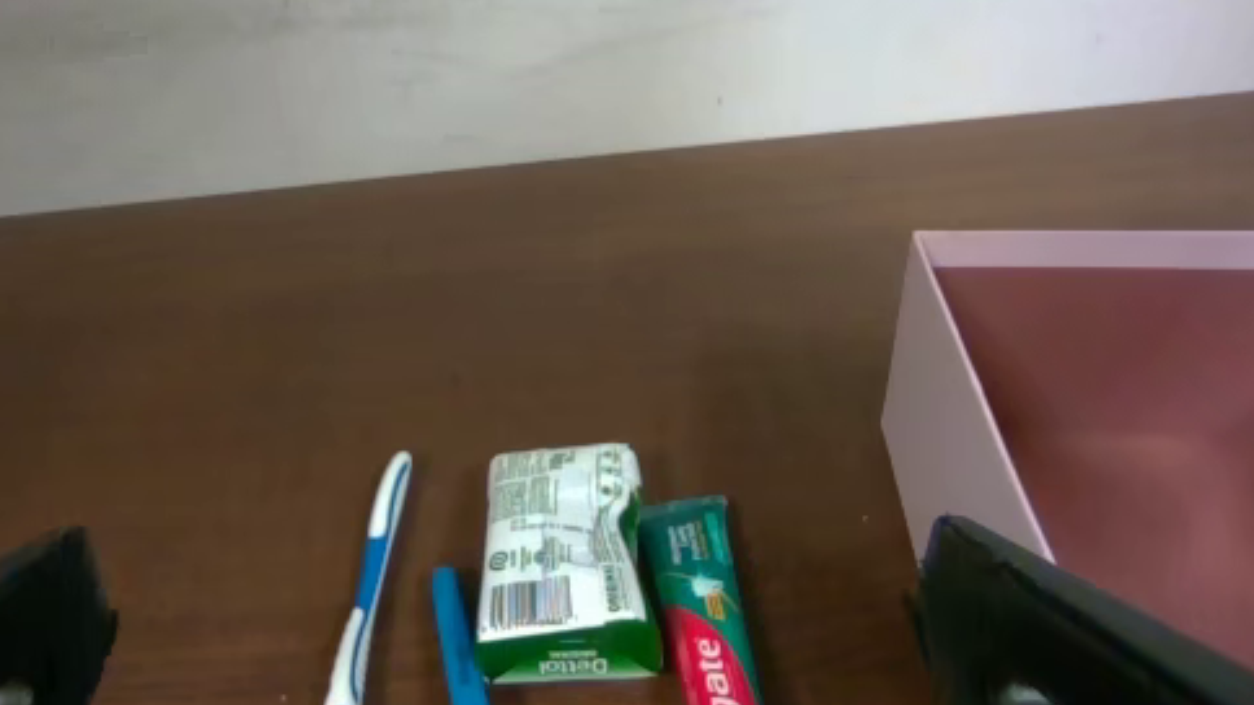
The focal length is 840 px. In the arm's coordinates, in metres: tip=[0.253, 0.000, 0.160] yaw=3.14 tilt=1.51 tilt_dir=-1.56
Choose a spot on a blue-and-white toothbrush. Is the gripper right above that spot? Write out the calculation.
Blue-and-white toothbrush: pixel (345, 693)
Where the gripper would land: below the picture
Offset right in the picture ≈ -0.068 m
Offset up in the picture ≈ 0.092 m
Picture right, in the arm's axes = (cos(yaw), sin(yaw)) = (cos(3.14), sin(3.14)) = (-1.000, 0.002)
Picture up, in the arm's axes = (-sin(yaw), cos(yaw)) = (-0.002, -1.000)
Move = offset right × picture right + offset up × picture up = -0.068 × (-1.000, 0.002) + 0.092 × (-0.002, -1.000) = (0.068, -0.092) m
Goal = tip + move = (0.253, 0.000) + (0.068, -0.092) = (0.321, -0.092) m
Distance to move = √(0.068² + (-0.092)²) = 0.114 m
Lined up (within 0.02 m)? 0.114 ≥ 0.02, so no
